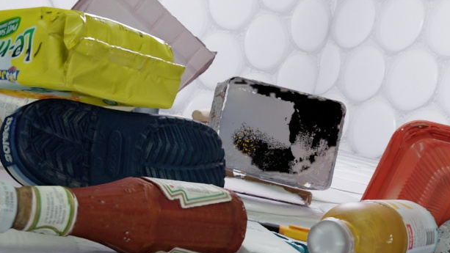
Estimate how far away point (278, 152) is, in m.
1.101
